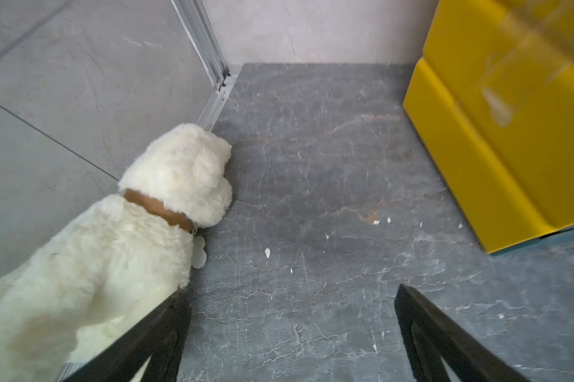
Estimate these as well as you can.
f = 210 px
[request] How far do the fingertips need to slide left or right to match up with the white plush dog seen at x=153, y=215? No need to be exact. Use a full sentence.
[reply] For the fingers to line up with the white plush dog seen at x=153, y=215, the hand should shift 13cm to the left.
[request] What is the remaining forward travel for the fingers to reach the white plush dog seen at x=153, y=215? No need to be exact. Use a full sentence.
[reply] The approach-axis offset between the TCP and the white plush dog seen at x=153, y=215 is 10cm.
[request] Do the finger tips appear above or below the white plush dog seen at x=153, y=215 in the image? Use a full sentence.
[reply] In the image, the finger tips are below the white plush dog seen at x=153, y=215.
